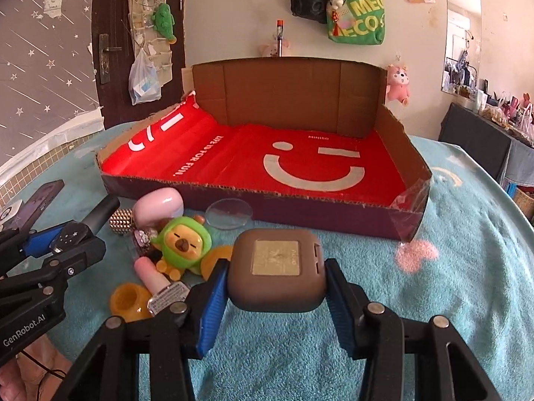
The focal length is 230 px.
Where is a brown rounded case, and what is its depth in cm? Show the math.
Position in the image: (277, 268)
Edges: (229, 269), (324, 271)
Span in the image = √((324 − 229)² + (271 − 269)²) = 95 px
Physical span ≈ 4.6 cm
Distance = focal length × physical span ÷ span in the image = 230 × 4.6 ÷ 95 = 11.1 cm
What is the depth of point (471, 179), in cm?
29.6
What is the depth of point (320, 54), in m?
1.151
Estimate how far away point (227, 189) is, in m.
0.185
